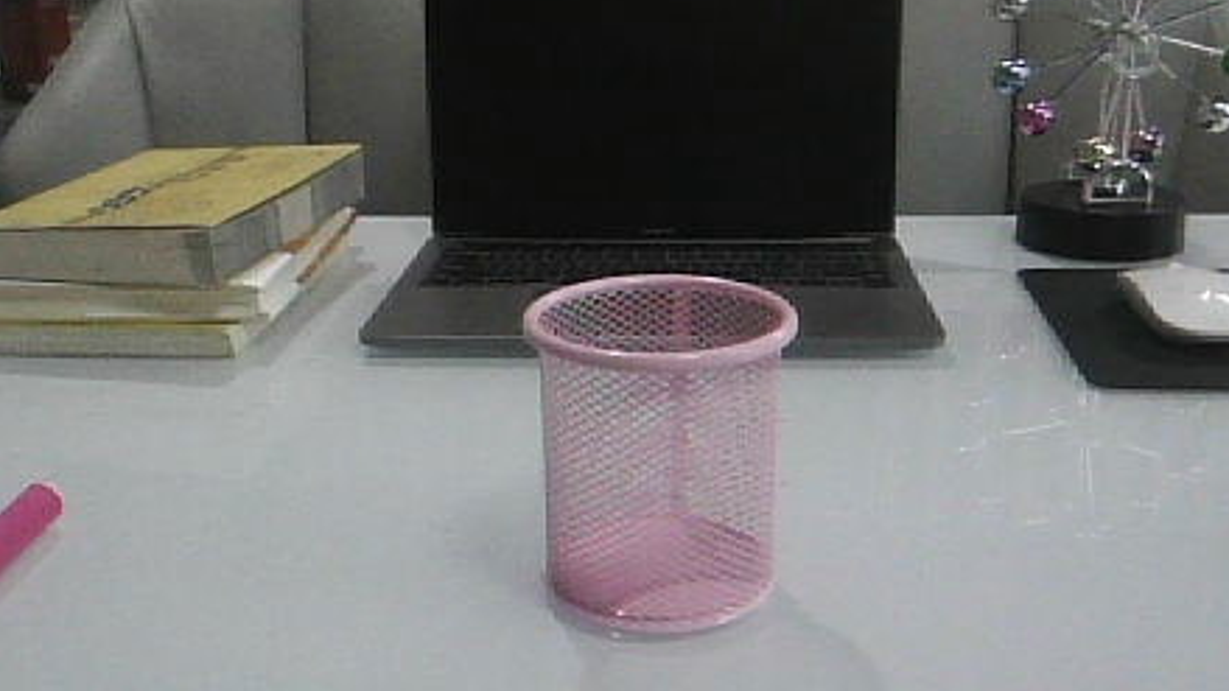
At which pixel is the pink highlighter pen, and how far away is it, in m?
(40, 502), 0.520 m
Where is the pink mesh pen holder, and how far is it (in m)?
(662, 393), 0.419 m
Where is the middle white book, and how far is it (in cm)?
(264, 286), 72.5 cm
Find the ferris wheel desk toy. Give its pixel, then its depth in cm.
(1107, 202), 88.4 cm
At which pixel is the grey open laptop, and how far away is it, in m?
(692, 90), 0.873 m
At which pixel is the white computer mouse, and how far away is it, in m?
(1188, 300), 0.709 m
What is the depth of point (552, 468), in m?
0.451
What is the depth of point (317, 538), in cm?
52.8
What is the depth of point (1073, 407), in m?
0.651
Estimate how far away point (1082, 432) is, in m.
0.619
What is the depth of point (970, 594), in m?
0.483
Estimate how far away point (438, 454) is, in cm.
60.6
